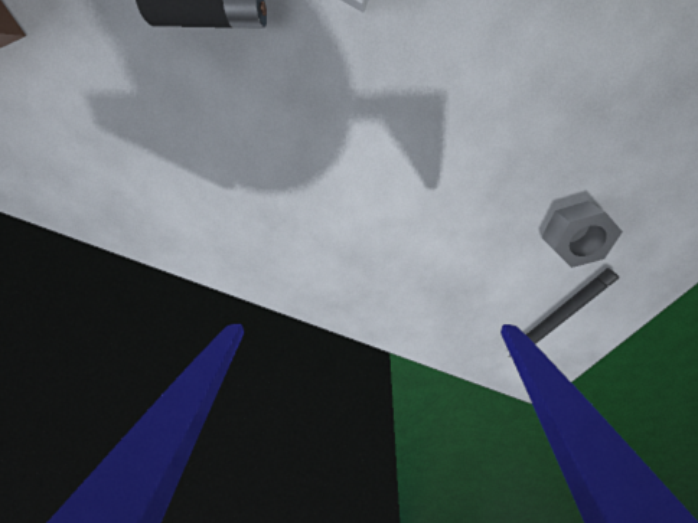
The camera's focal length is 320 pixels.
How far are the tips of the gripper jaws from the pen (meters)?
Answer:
0.166
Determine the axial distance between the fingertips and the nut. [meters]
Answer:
0.076
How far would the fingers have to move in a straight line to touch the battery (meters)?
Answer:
0.150
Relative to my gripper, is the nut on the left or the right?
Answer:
right
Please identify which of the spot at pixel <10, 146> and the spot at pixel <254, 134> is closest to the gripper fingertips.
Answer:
spot at pixel <254, 134>
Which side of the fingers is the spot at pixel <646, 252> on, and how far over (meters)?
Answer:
0.178 right
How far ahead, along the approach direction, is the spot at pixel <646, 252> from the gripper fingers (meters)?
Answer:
0.083
